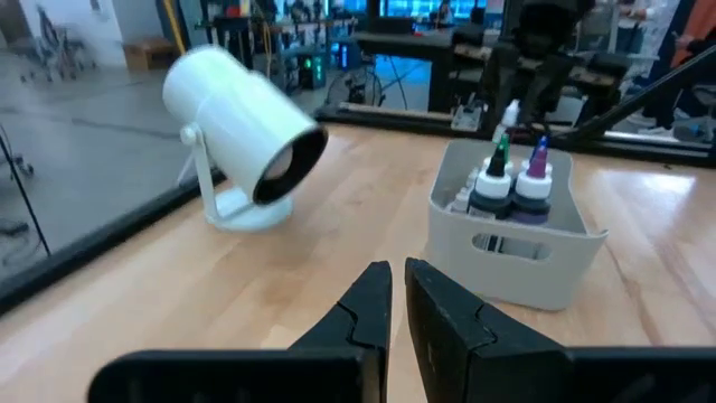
How far back from the lens is the bottle at pixel column 490, row 191? Answer: The range from the camera to the bottle at pixel column 490, row 191 is 12.3 inches.
From the wrist camera, does the bottle at pixel column 490, row 191 show up left or right of the gripper? Answer: Relative to my fingers, the bottle at pixel column 490, row 191 is on my right.
